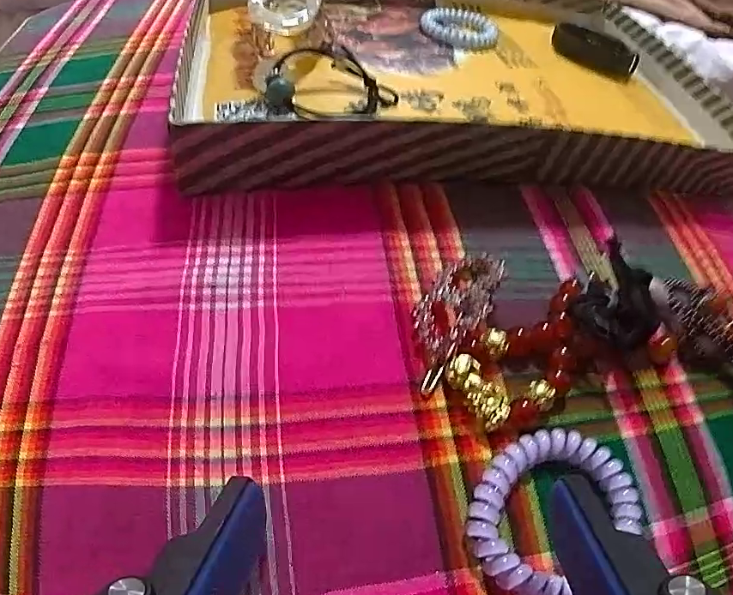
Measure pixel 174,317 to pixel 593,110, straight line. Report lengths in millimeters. 260
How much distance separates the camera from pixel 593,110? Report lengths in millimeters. 283
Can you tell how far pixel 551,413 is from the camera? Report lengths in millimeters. 155
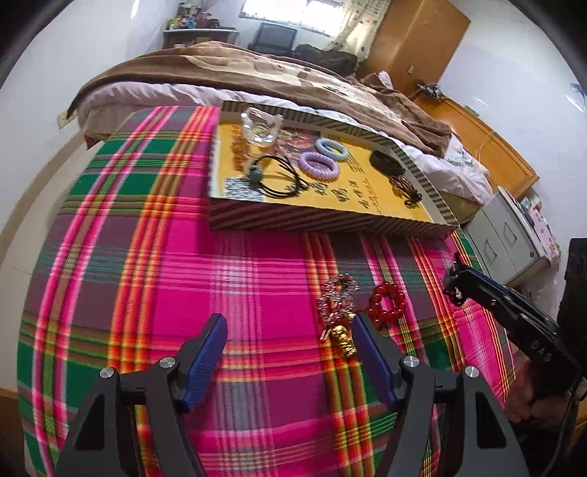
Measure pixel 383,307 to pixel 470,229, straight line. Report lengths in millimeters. 1090
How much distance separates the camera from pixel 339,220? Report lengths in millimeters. 193
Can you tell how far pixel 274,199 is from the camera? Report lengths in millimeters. 212
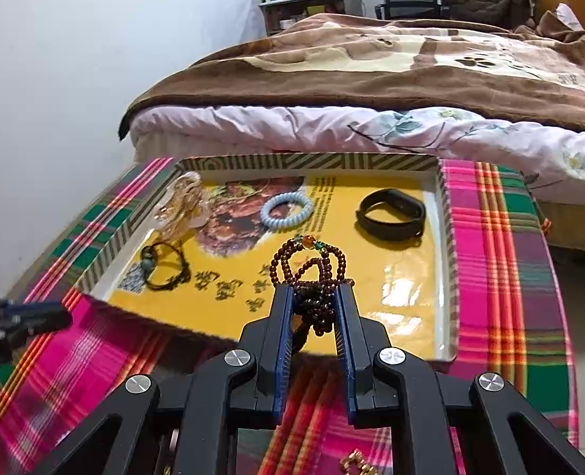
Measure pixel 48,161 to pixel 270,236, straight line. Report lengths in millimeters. 1337
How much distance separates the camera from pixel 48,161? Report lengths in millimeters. 1087
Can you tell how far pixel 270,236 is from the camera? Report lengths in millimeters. 312
